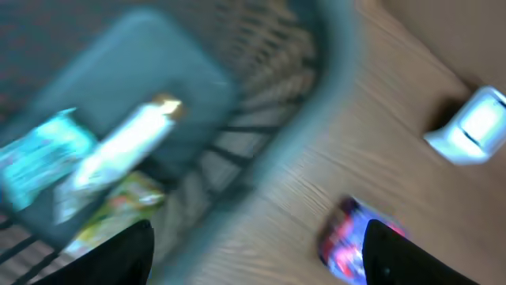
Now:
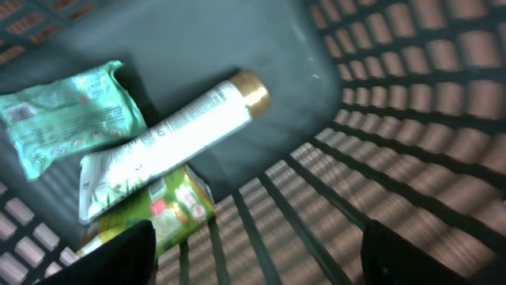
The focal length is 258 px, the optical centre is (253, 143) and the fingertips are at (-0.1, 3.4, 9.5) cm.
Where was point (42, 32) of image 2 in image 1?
[14, 101]
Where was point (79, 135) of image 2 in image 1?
[54, 164]
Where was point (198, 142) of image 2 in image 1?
[137, 150]
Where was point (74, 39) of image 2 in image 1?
[39, 101]
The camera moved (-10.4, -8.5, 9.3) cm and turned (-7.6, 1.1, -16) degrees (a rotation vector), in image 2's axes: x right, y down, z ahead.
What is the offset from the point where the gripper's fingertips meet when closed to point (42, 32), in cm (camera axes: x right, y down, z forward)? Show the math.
Same point in image 1: (14, 101)
Lens distortion: small
Without the rotation = (14, 101) rotated by (7.6, -1.1, 16) degrees = (20, -6)
Parallax in y = -6 − 32 = -38 px
Pixels from centre = -6 − 143 = -149 px
Depth = (focal length × move down − pixels from centre × move ahead) / parallax = (258 × (-8.5) − (-149) × 9.3) / (-38) = (-2193 − (-1385.7)) / (-38) = -807.3 / (-38) = 21.2 cm
Right of the camera ≈ -17.7 cm
Down from the camera ≈ -9.2 cm
Offset = (right, down, depth) − fingertips = (-17.7, -9.2, 21.2) − (-0.1, 3.4, 9.5) = (-17.6, -12.6, 11.7) cm
Would the fingertips close on that exact spot? no
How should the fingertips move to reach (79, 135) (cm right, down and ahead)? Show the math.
Same point in image 1: (54, 164)
Lens distortion: small
Without the rotation = (54, 164) rotated by (7.6, -1.1, 16) degrees = (50, 72)
Parallax in y = 72 − 135 = -63 px
Pixels from centre = 72 − 143 = -71 px
Depth = (focal length × move down − pixels from centre × move ahead) / parallax = (258 × (-8.5) − (-71) × 9.3) / (-63) = (-2193 − (-660.3)) / (-63) = -1532.7 / (-63) = 24.3 cm
Right of the camera ≈ -16.6 cm
Down from the camera ≈ -0.7 cm
Offset = (right, down, depth) − fingertips = (-16.6, -0.7, 24.3) − (-0.1, 3.4, 9.5) = (-16.5, -4.1, 14.8) cm
Would the fingertips close on that exact spot? no
